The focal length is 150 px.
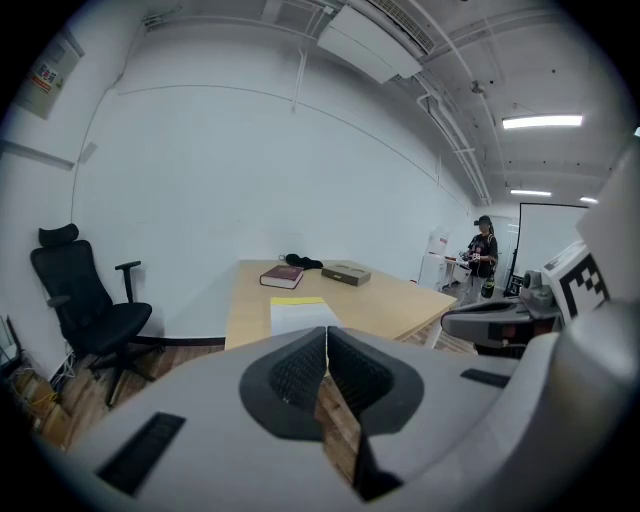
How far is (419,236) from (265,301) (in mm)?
2371

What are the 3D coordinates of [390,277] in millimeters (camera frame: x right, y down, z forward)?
(457, 150, 974)

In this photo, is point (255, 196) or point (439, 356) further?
point (255, 196)

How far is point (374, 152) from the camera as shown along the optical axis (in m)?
1.419

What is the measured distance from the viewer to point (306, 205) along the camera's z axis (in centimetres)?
118.7

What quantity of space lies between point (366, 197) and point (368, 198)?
28mm

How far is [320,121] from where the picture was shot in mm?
1085

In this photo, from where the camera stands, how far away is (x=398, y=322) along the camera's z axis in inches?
17.11

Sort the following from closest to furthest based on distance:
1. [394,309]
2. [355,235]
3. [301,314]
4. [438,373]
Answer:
1. [438,373]
2. [301,314]
3. [394,309]
4. [355,235]

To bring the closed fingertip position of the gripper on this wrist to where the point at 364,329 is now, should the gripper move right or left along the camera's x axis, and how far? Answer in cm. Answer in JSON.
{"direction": "right", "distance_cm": 10.7}

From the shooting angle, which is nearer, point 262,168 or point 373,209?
point 262,168

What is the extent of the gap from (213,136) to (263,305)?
1.182 m

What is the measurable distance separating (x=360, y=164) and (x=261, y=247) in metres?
1.228

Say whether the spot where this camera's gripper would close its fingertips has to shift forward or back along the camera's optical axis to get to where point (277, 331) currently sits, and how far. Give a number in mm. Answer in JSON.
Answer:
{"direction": "forward", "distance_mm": 217}

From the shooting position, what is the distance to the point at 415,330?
414mm

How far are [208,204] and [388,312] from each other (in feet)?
3.948

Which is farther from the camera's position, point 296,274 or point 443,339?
point 443,339

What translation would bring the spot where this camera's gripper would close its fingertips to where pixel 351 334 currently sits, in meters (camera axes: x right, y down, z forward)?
(0.011, -0.001, -0.017)

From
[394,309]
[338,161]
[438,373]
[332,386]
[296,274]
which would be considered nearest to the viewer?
[438,373]

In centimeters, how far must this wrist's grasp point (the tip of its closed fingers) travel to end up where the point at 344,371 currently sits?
3.5

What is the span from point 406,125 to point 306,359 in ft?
9.111

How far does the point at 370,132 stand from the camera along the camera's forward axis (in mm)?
1355

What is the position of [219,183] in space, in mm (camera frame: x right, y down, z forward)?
(-709, -493, 856)

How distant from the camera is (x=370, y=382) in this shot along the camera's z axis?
2.45 inches

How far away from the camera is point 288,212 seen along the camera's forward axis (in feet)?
3.708

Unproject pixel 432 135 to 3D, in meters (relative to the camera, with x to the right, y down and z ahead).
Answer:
(2.038, -2.249, 2.001)

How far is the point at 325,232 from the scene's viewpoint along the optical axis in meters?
1.317
